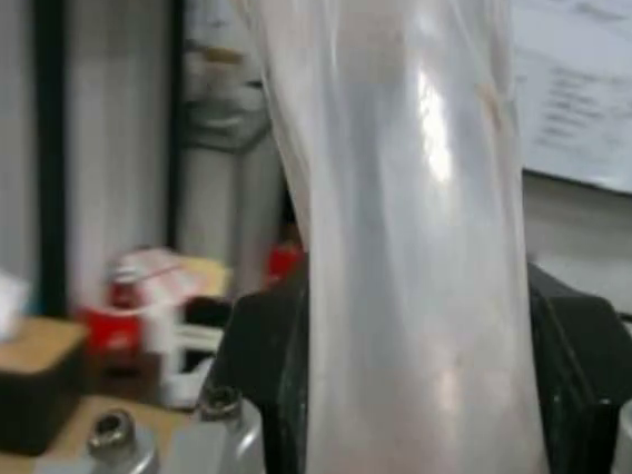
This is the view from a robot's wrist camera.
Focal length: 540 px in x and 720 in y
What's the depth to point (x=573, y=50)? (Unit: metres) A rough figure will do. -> 2.2 meters
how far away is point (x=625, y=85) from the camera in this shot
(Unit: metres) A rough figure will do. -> 2.2 meters
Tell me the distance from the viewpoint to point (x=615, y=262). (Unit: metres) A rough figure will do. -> 2.7 meters
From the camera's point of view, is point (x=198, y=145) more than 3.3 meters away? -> No
